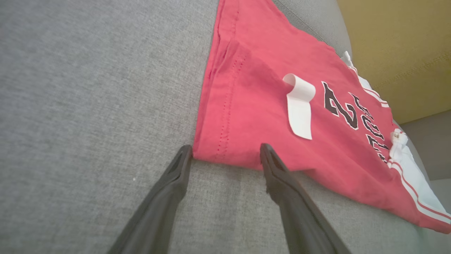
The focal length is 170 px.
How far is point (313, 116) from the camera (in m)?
0.165
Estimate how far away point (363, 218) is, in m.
0.174
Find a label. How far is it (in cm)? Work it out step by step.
Pixel: (299, 106)
Endpoints: (298, 76), (307, 138)
Apparent size = sqrt((307 - 298)^2 + (138 - 76)^2) = 63 px
Actual size: about 5.4 cm
Distance from the camera = focal length * actual size / apparent size = 170 * 5.4 / 63 = 14.6 cm
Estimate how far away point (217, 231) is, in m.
0.098
